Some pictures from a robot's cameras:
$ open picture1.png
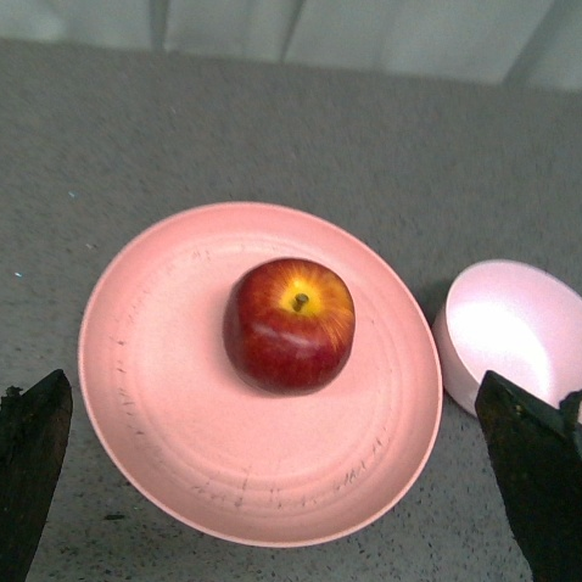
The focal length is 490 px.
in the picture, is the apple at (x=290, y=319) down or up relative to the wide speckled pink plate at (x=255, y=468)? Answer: up
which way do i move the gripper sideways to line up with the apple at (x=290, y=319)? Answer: right
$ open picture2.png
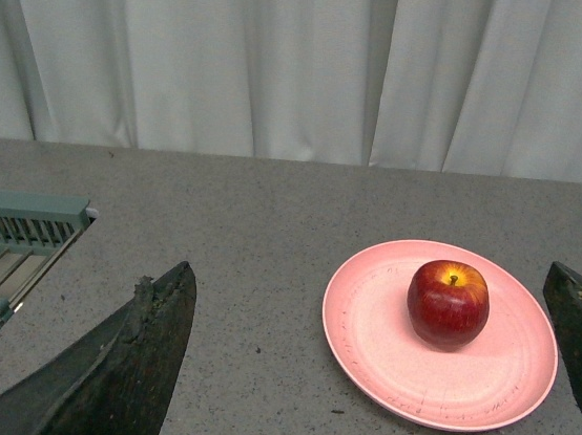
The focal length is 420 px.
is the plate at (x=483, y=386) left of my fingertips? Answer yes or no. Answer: no
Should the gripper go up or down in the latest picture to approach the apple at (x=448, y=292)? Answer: down
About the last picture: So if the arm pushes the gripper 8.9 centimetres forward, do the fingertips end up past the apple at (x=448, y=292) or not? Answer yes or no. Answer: no
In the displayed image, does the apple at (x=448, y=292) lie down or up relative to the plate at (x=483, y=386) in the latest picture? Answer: up
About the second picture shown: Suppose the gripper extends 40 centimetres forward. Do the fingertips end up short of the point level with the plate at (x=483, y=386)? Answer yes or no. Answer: no
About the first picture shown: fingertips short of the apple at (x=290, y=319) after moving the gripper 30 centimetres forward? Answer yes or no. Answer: no
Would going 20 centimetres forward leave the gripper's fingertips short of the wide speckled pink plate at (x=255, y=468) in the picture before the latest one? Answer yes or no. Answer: no
